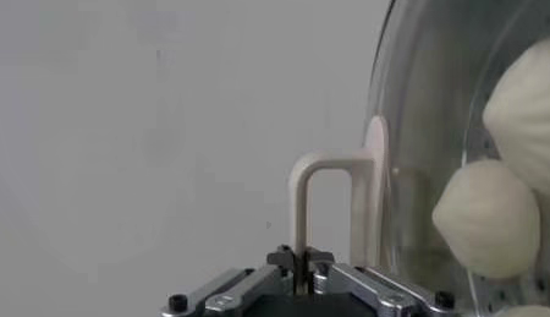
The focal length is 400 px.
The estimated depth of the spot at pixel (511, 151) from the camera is 22.0 cm.
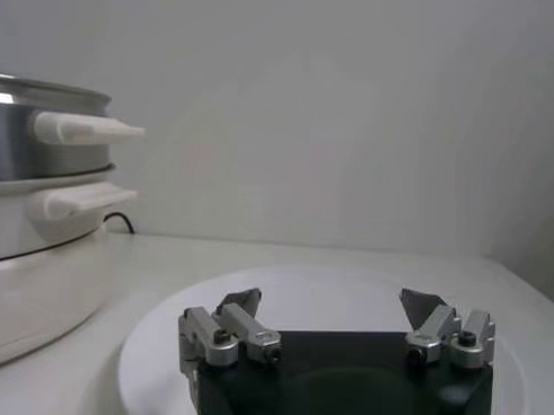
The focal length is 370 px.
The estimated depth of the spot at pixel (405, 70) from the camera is 57.0 cm.
